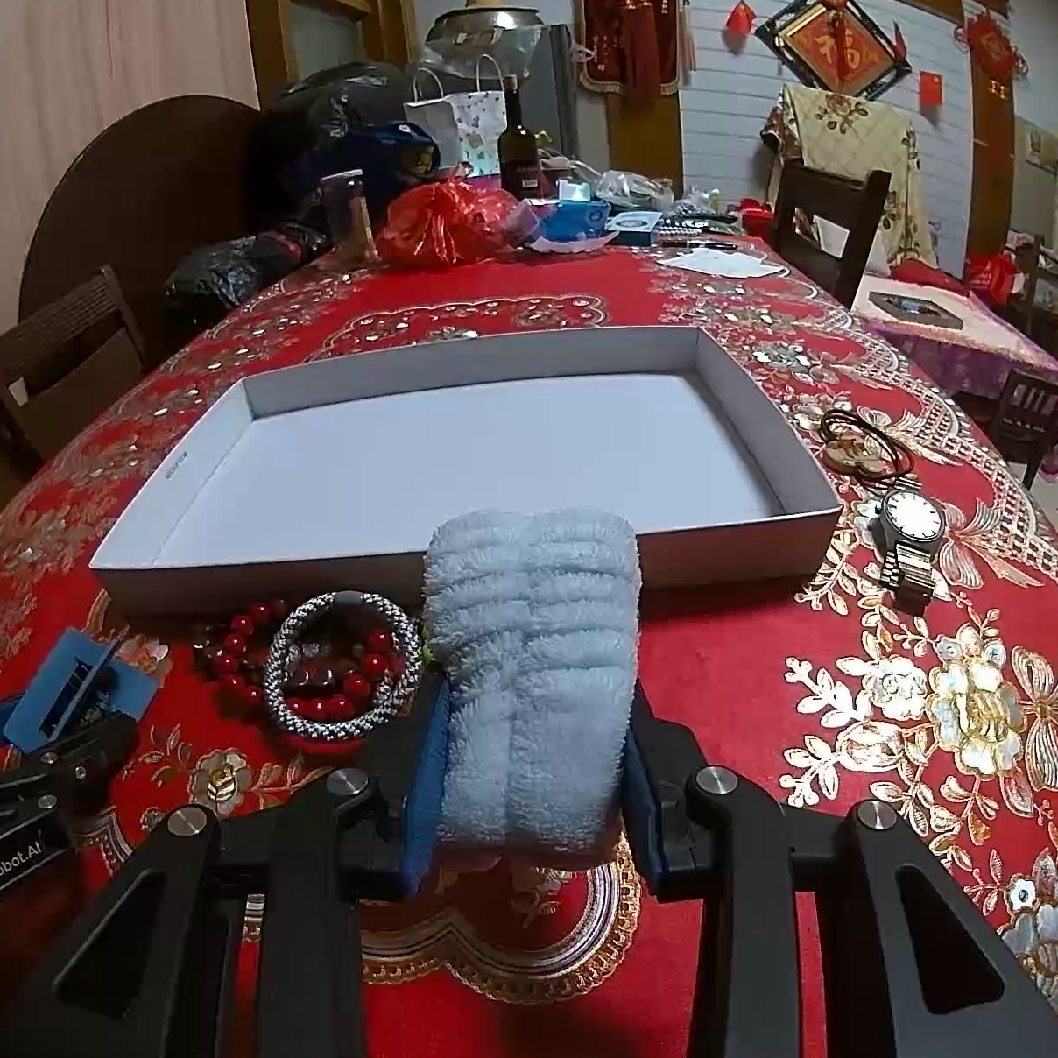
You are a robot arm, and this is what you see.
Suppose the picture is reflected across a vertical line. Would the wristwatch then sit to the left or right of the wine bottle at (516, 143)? left
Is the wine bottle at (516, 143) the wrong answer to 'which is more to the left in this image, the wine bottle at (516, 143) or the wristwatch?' no
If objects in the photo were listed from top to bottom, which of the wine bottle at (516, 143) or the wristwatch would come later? the wristwatch
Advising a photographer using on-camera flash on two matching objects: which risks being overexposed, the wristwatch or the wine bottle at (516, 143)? the wristwatch
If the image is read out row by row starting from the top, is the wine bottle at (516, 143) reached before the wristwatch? yes
